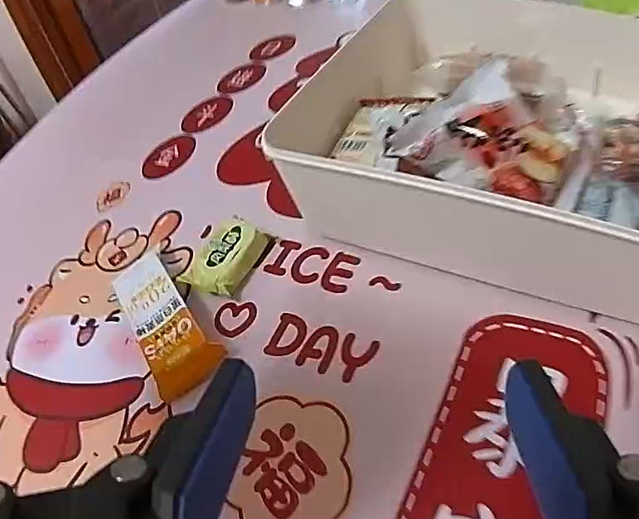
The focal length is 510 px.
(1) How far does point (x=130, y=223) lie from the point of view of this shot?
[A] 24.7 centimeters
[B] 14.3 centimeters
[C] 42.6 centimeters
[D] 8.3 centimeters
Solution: C
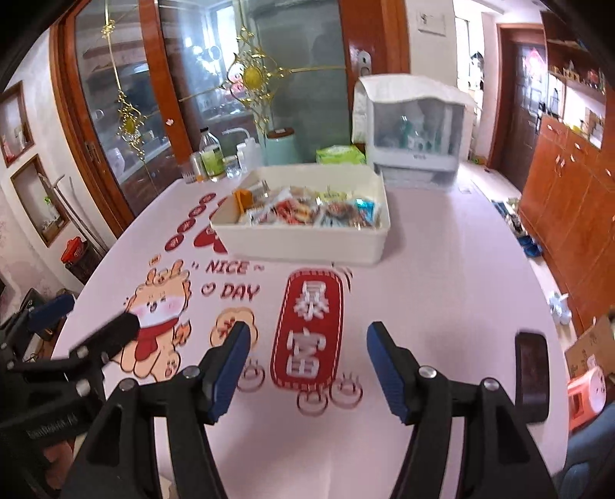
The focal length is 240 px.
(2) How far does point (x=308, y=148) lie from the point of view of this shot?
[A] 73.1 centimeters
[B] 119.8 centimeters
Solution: A
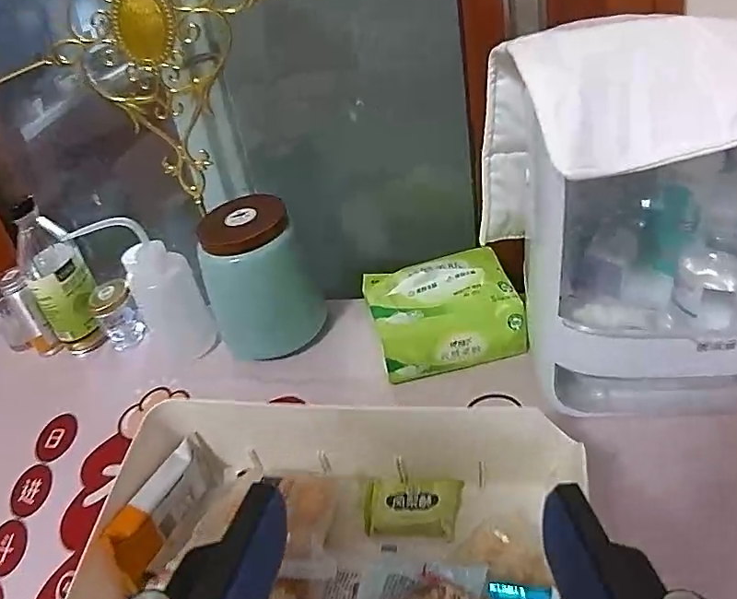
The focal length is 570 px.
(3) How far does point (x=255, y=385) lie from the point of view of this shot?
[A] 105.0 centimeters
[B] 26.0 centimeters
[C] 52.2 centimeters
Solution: C
